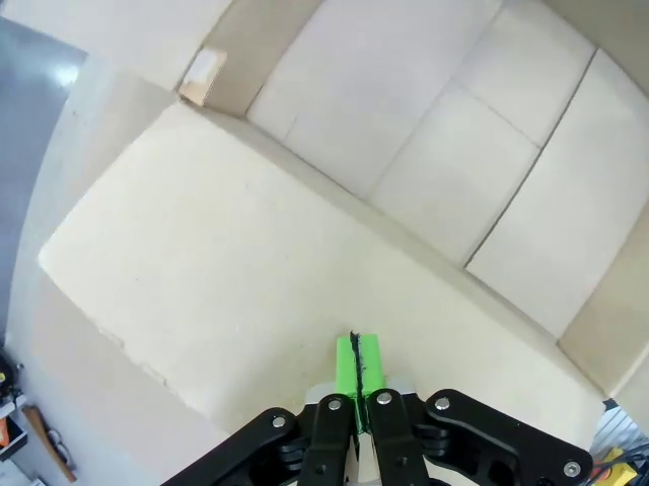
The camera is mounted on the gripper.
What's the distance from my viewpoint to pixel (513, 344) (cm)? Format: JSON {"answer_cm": 18.4}
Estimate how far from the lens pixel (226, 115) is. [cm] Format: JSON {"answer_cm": 25.2}
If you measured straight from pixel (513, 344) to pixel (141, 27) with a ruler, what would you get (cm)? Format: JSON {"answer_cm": 27.2}
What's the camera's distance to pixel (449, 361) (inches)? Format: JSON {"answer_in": 6.9}
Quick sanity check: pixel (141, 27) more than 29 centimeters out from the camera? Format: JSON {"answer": false}
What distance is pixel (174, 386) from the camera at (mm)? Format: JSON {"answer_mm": 161}
